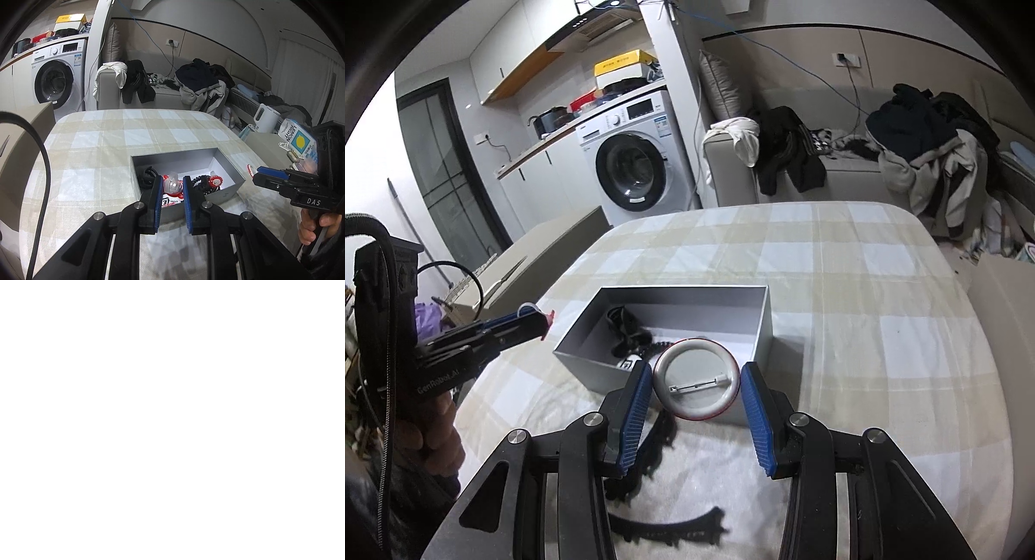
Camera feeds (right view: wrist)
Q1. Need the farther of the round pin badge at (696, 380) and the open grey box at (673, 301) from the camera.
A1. open grey box

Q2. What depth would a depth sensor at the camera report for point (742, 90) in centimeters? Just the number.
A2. 108.4

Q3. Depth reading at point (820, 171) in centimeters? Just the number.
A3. 89.7

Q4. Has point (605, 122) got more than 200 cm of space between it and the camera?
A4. No

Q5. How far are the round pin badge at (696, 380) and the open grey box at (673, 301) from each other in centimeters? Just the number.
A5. 14.6

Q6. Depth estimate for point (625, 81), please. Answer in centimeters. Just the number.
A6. 104.8

